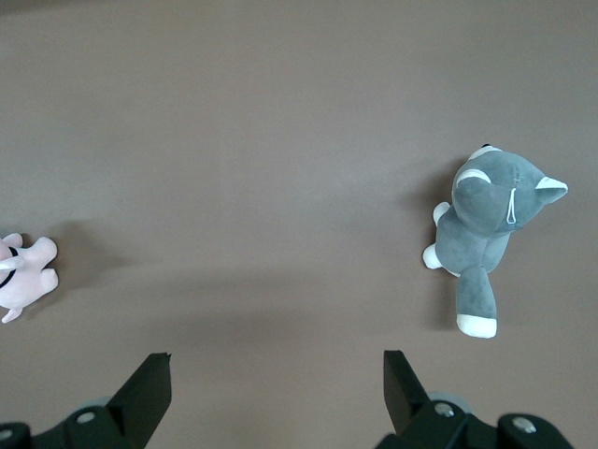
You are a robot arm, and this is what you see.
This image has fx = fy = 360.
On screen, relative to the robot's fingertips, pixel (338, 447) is lower.
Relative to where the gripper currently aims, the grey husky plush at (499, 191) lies 26.8 centimeters right and 6.9 centimeters up.
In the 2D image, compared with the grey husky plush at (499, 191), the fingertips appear lower.
